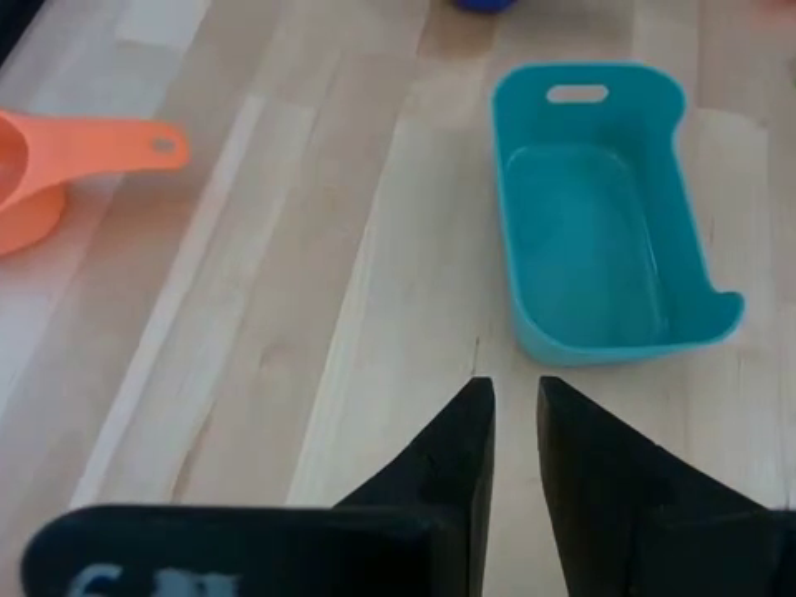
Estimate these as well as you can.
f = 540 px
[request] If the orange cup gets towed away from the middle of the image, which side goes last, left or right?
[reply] right
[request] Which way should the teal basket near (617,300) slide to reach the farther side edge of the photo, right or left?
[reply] left
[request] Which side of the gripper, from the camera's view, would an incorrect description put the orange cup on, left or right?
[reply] right
